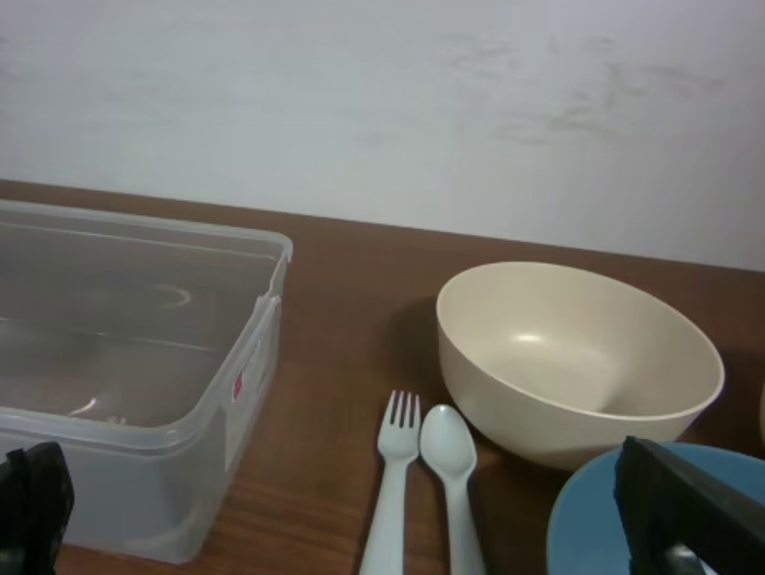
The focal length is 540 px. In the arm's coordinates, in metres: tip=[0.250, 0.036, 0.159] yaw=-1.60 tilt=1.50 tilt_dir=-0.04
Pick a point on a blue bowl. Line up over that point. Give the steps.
Blue bowl: pixel (586, 536)
Spot straight below the gripper: below the image
Error right in the image ≈ 0.116 m
Error up in the image ≈ 0.080 m
Image right, in the arm's axes = (cos(yaw), sin(yaw)) = (cos(-1.60), sin(-1.60)) = (-0.029, -1.000)
Image up, in the arm's axes = (-sin(yaw), cos(yaw)) = (1.000, -0.029)
Move = error right · image right + error up · image up = 0.116 · (-0.029, -1.000) + 0.080 · (1.000, -0.029) = (0.077, -0.118) m
New position = tip + move = (0.250, 0.036) + (0.077, -0.118) = (0.327, -0.082) m
Distance to move = √(0.077² + (-0.118)²) = 0.141 m
Already lined up (within 0.02 m)? 0.141 ≥ 0.02, so no
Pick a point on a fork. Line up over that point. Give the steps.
Fork: pixel (398, 433)
Spot straight below the gripper: below the image
Error right in the image ≈ 0.050 m
Error up in the image ≈ 0.177 m
Image right, in the arm's axes = (cos(yaw), sin(yaw)) = (cos(-1.60), sin(-1.60)) = (-0.029, -1.000)
Image up, in the arm's axes = (-sin(yaw), cos(yaw)) = (1.000, -0.029)
Move = error right · image right + error up · image up = 0.050 · (-0.029, -1.000) + 0.177 · (1.000, -0.029) = (0.176, -0.055) m
New position = tip + move = (0.250, 0.036) + (0.176, -0.055) = (0.426, -0.019) m
Distance to move = √(0.176² + (-0.055)²) = 0.184 m
Already lined up (within 0.02 m)? 0.184 ≥ 0.02, so no
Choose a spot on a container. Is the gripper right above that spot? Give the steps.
Container: pixel (20, 325)
Spot straight below the gripper: below the image
Error right in the image ≈ -0.234 m
Error up in the image ≈ 0.280 m
Image right, in the arm's axes = (cos(yaw), sin(yaw)) = (cos(-1.60), sin(-1.60)) = (-0.029, -1.000)
Image up, in the arm's axes = (-sin(yaw), cos(yaw)) = (1.000, -0.029)
Move = error right · image right + error up · image up = -0.234 · (-0.029, -1.000) + 0.280 · (1.000, -0.029) = (0.287, 0.226) m
New position = tip + move = (0.250, 0.036) + (0.287, 0.226) = (0.537, 0.262) m
Distance to move = √(0.287² + 0.226²) = 0.365 m
Lined up (within 0.02 m)? 0.365 ≥ 0.02, so no
